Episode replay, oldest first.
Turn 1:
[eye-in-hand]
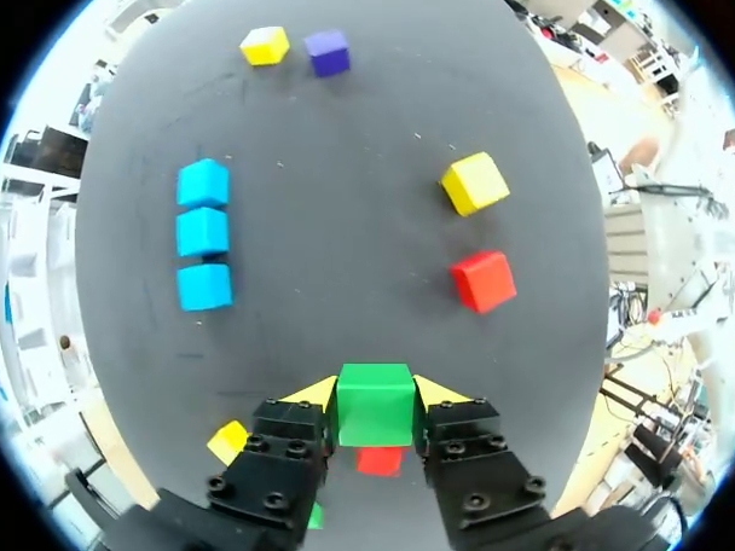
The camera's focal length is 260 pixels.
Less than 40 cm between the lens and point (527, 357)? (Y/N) Y
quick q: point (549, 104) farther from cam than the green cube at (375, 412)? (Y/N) Y
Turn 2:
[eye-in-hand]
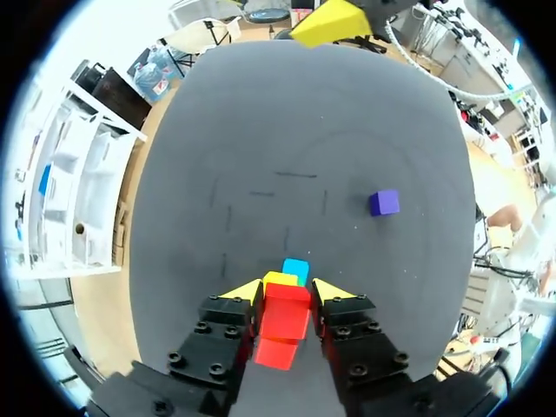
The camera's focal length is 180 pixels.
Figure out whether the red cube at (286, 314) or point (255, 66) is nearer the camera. red cube at (286, 314)
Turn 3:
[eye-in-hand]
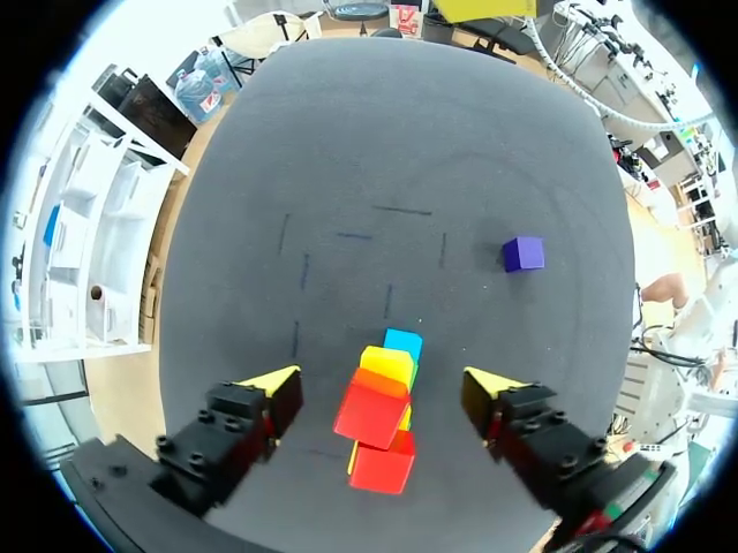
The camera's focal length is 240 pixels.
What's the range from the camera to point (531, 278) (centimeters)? 23
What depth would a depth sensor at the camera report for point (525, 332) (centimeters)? 22
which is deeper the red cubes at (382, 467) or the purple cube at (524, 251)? purple cube
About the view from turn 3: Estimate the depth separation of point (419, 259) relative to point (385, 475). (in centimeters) 13
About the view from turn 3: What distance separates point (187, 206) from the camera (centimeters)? 24
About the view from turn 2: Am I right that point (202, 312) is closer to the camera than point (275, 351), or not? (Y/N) Y
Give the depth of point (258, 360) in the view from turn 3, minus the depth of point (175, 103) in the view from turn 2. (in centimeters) -7
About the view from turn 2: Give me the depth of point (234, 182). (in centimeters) 26
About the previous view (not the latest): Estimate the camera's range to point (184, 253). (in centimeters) 25
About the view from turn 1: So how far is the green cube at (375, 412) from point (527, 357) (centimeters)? 16
